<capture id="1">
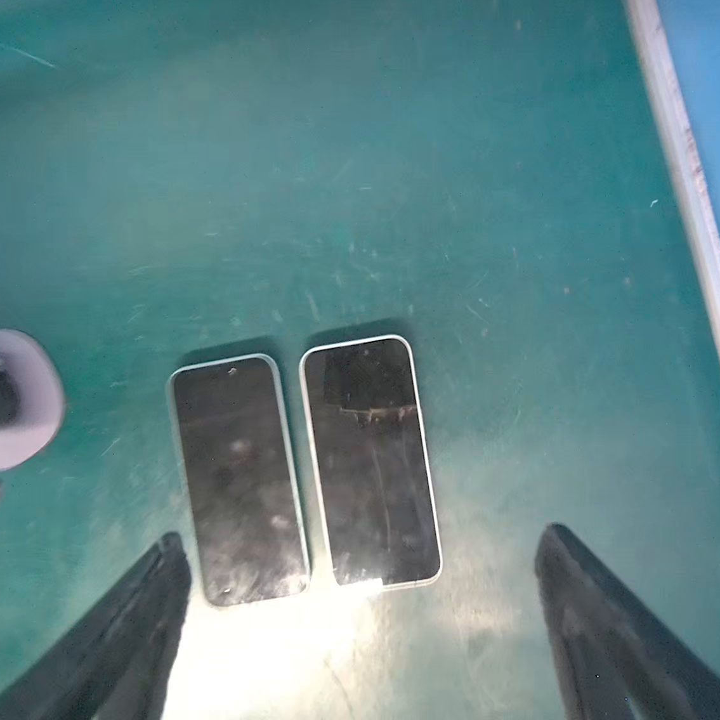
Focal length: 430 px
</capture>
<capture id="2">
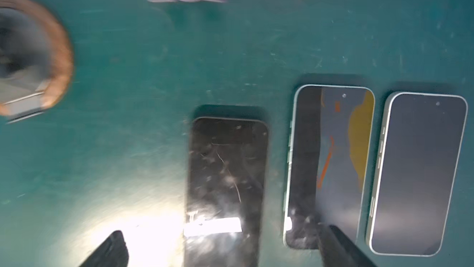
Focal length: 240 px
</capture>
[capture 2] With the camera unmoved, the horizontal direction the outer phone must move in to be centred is left.
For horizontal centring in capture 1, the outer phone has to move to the right.
